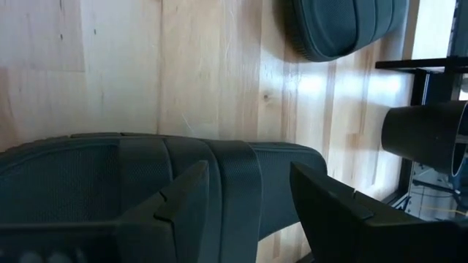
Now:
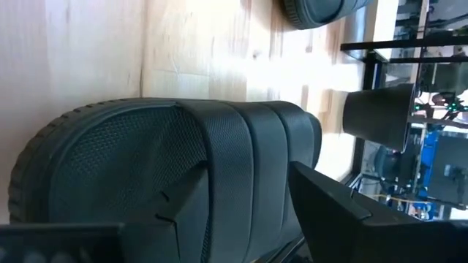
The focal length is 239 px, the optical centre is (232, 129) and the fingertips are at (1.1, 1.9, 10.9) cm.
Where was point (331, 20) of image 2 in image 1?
[350, 52]
